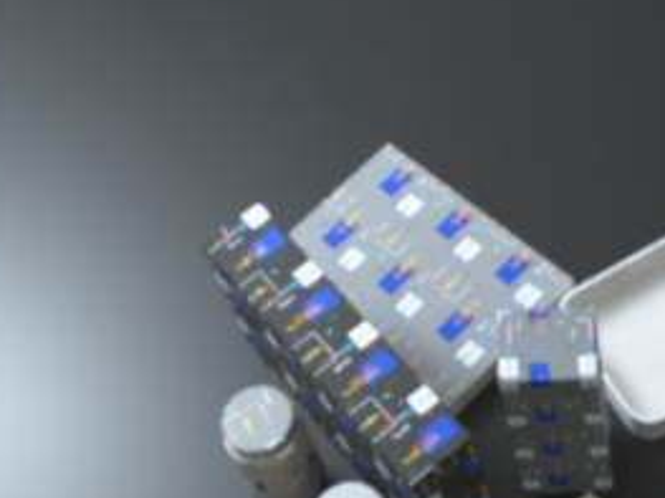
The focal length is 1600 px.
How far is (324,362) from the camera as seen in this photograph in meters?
1.287

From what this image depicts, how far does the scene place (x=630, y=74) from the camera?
1606 mm

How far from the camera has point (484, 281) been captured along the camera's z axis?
58.31 inches

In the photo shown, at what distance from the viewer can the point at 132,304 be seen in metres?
1.576

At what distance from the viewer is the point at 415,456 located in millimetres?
1228

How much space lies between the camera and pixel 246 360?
1.519m

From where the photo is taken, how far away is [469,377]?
1.432m

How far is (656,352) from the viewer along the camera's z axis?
1.435 metres

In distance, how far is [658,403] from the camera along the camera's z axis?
4.622 feet
